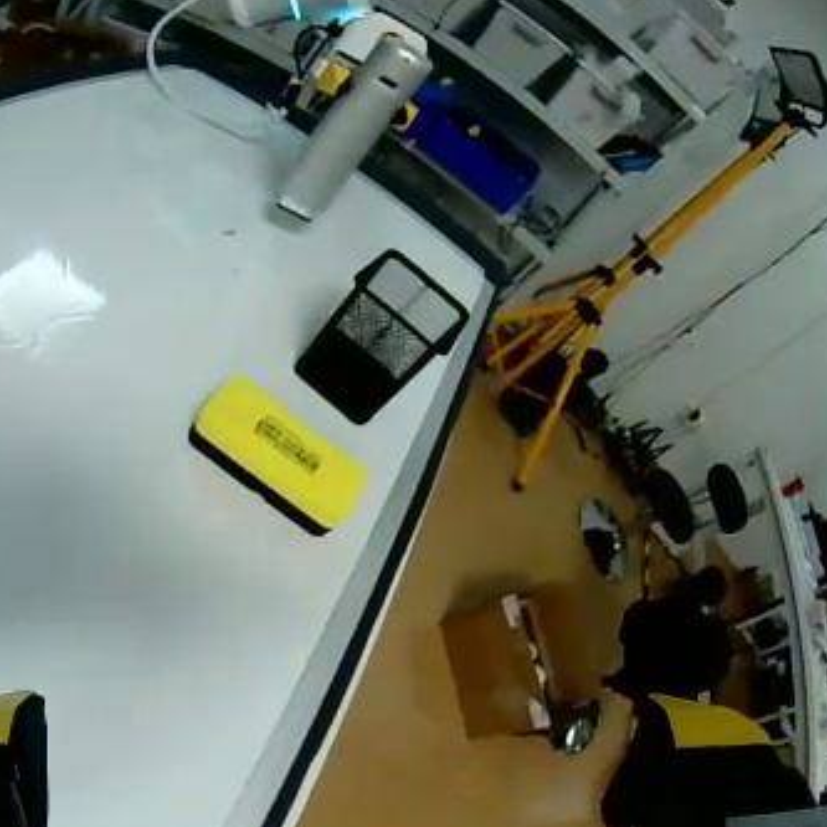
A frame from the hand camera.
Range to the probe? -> 36.0cm
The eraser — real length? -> 11.2cm
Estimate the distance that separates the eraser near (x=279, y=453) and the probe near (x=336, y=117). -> 28.9cm
